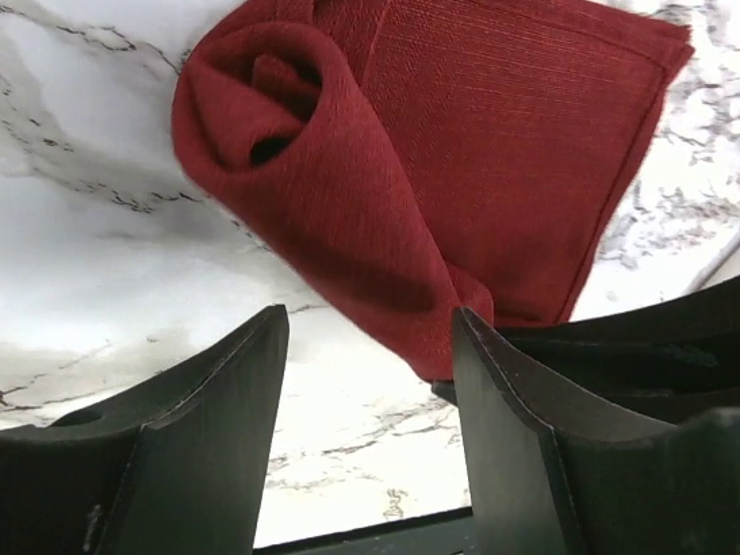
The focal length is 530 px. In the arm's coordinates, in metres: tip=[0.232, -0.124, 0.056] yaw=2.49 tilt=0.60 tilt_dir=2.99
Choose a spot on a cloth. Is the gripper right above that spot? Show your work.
Cloth: at (428, 125)
Where the gripper would land: (353, 302)
Error right in the image: about 0.045 m
Error up in the image: about 0.035 m
Image right, in the arm's axes = (cos(yaw), sin(yaw)) = (cos(2.49), sin(2.49)) = (-0.795, 0.606)
Image up, in the arm's axes = (-sin(yaw), cos(yaw)) = (-0.606, -0.795)
Move = error right * image right + error up * image up = 0.045 * (-0.795, 0.606) + 0.035 * (-0.606, -0.795) = (-0.057, -0.001) m
New position = tip + move = (0.232, -0.124) + (-0.057, -0.001) = (0.175, -0.125) m
Length of the move = sqrt((-0.057)^2 + (-0.001)^2) = 0.057 m
Lined up (within 0.02 m)? 0.057 >= 0.02, so no
